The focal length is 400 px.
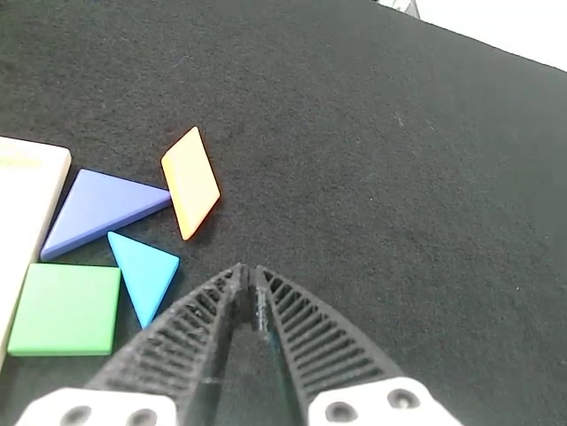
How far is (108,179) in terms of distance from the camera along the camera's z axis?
7.68 inches

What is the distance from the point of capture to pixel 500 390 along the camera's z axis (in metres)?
0.206

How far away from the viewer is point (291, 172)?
0.236m

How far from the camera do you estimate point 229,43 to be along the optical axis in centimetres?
27.7

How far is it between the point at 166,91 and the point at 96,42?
53 millimetres

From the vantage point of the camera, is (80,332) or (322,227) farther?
(322,227)

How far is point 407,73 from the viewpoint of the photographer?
0.322 metres

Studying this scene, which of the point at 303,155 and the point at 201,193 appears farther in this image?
the point at 303,155

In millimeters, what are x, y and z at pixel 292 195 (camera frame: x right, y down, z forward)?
(8, -6, 228)

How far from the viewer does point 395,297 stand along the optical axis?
0.215 m

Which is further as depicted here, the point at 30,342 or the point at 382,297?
the point at 382,297

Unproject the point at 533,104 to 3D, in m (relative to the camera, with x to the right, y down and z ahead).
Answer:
(0.226, -0.091, 0.357)

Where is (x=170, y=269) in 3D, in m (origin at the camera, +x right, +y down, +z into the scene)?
(-0.048, 0.028, 0.181)

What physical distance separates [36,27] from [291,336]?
0.241 meters

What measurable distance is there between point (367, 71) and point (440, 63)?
3.19 inches

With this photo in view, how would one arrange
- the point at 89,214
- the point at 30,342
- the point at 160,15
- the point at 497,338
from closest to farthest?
1. the point at 30,342
2. the point at 89,214
3. the point at 497,338
4. the point at 160,15

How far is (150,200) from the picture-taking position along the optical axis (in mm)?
197

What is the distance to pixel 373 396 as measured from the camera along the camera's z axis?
0.077 metres

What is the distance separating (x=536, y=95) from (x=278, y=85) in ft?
0.832

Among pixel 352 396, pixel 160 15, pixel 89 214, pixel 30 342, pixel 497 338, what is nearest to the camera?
pixel 352 396

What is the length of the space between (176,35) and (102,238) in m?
0.150

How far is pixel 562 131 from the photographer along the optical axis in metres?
0.349

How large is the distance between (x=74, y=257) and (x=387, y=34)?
29.6 cm
